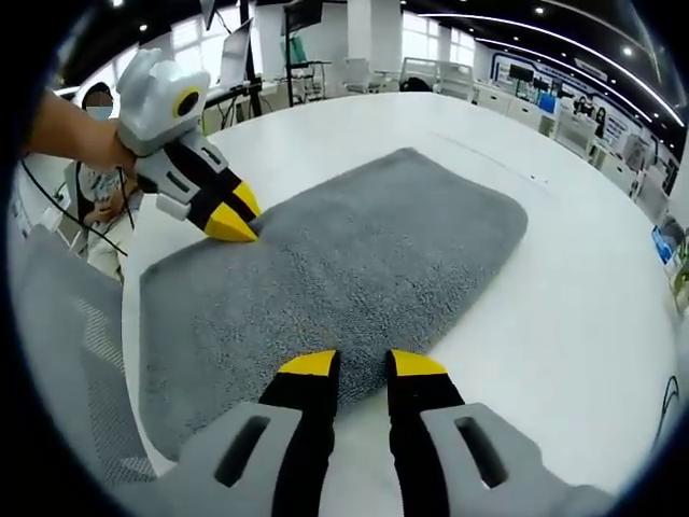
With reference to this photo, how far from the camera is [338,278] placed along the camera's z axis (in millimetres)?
157

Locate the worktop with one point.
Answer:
[571, 323]

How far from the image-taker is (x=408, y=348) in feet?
0.408

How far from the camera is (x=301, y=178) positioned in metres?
0.279

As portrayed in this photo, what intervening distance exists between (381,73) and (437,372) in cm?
404.9

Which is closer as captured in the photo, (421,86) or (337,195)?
(337,195)

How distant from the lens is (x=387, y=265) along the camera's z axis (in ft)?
0.533

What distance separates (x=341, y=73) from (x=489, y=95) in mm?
2200

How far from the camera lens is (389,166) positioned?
0.262 m

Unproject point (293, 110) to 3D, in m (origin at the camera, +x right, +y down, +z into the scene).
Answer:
(-0.193, -0.441, 0.582)

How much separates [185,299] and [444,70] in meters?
3.240

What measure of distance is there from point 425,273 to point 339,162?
22.0cm

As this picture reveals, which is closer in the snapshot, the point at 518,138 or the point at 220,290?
the point at 220,290

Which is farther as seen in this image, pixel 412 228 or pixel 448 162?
pixel 448 162

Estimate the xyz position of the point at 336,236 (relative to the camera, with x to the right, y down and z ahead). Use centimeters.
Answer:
(-1.6, -1.4, 18.4)

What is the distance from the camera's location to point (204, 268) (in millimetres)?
164

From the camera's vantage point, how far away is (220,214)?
169 millimetres

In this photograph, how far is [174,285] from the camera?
5.95 inches
